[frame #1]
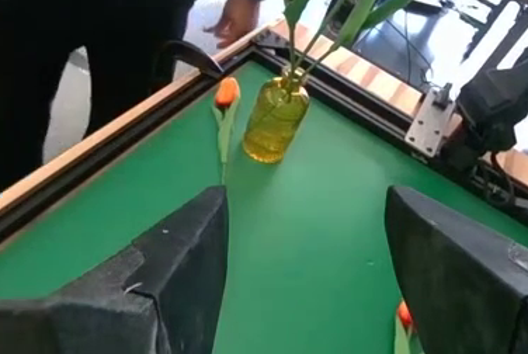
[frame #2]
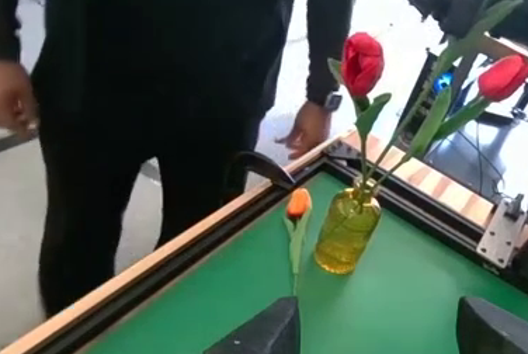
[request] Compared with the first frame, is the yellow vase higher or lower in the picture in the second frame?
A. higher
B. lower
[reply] B
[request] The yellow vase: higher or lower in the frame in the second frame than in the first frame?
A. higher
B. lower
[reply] B
